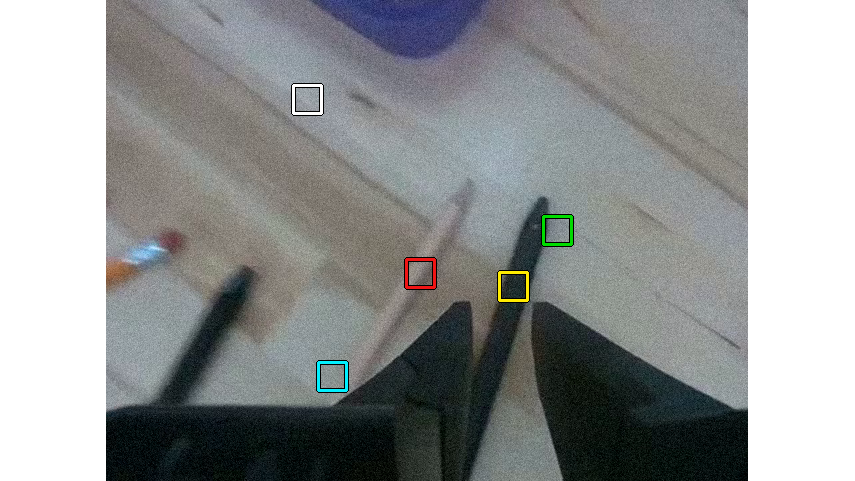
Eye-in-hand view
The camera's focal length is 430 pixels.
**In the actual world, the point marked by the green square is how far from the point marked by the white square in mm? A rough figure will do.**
115 mm

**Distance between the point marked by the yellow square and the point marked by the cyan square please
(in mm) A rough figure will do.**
78 mm

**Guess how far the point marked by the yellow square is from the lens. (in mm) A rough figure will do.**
162 mm

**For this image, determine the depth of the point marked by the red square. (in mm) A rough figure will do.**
170 mm

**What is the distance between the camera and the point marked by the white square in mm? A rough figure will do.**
183 mm

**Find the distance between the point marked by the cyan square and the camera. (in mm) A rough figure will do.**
171 mm

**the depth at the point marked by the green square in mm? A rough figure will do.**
165 mm

